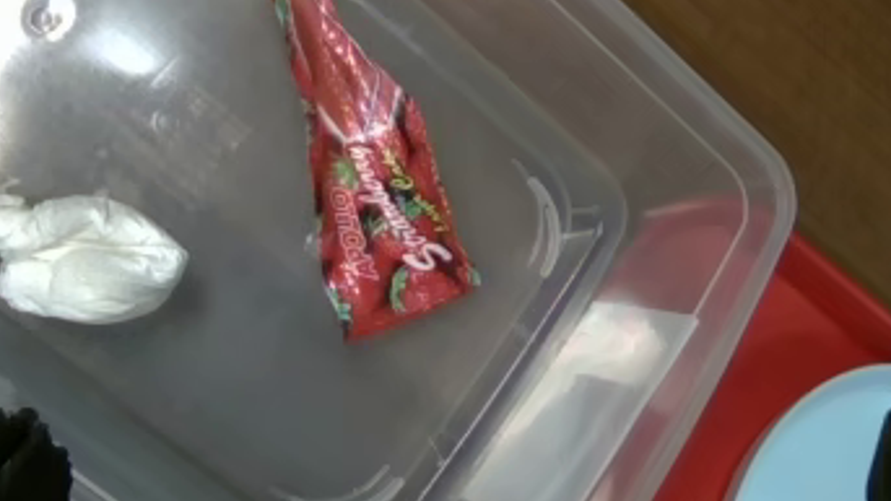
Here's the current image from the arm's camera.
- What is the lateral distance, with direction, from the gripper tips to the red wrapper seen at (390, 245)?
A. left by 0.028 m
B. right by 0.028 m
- A. left by 0.028 m
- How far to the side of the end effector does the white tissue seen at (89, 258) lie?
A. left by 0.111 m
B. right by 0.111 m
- A. left by 0.111 m
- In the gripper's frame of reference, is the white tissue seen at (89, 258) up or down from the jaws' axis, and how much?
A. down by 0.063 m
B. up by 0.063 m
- A. down by 0.063 m
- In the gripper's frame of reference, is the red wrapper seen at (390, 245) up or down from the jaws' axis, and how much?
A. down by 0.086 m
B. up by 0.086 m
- A. down by 0.086 m
